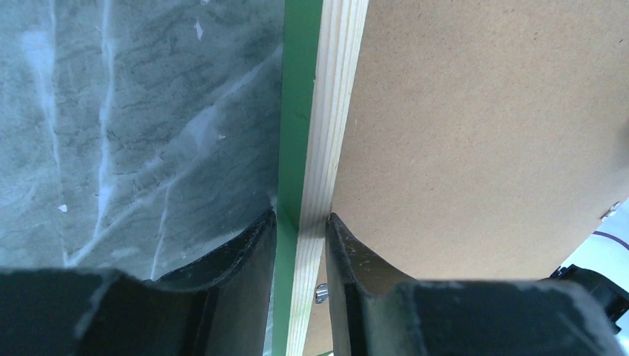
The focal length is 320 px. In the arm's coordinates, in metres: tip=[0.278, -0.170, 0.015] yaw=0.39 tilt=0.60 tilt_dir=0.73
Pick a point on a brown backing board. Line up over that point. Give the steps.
Brown backing board: pixel (483, 166)
Spot straight below the gripper: (300, 217)
Offset right in the picture ≈ 0.115 m
Offset up in the picture ≈ -0.005 m, after correcting for the viewing angle (in raw pixels, the point is above the landing spot)
Picture right, in the arm's axes = (cos(yaw), sin(yaw)) = (cos(0.39), sin(0.39)) = (0.925, 0.380)
Picture up, in the arm's axes = (-sin(yaw), cos(yaw)) = (-0.380, 0.925)
Move = offset right * picture right + offset up * picture up = 0.115 * (0.925, 0.380) + (-0.005) * (-0.380, 0.925) = (0.108, 0.039) m
Goal = tip + move = (0.278, -0.170) + (0.108, 0.039) = (0.386, -0.131) m
Length of the move = sqrt(0.108^2 + 0.039^2) = 0.115 m
Lined up to begin with (within 0.02 m)? 0.115 >= 0.02, so no
